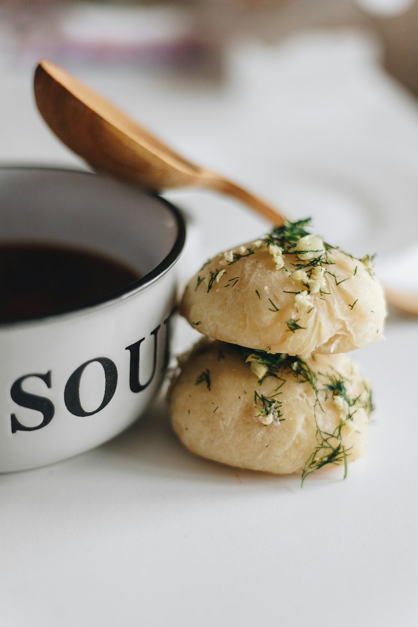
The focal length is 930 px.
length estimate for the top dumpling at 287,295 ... 0.063m
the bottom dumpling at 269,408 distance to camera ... 0.301m
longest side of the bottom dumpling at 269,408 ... 0.066m
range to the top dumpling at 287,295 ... 0.289m
